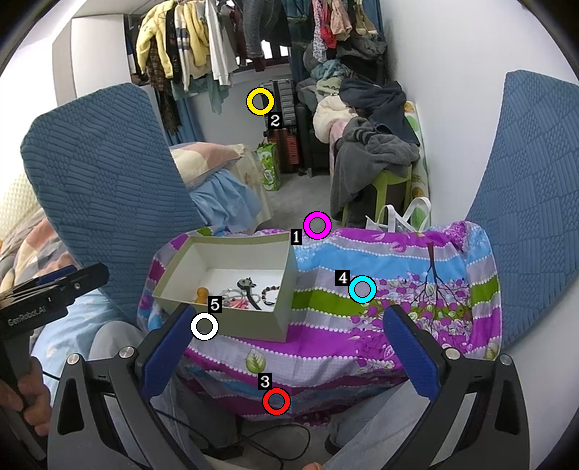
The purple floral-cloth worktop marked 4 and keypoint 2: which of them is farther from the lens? Keypoint 2, by depth.
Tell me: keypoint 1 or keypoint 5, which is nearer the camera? Keypoint 5 is closer.
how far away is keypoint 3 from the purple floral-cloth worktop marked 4 Straight line: 310 millimeters.
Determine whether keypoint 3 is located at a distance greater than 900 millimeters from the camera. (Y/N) N
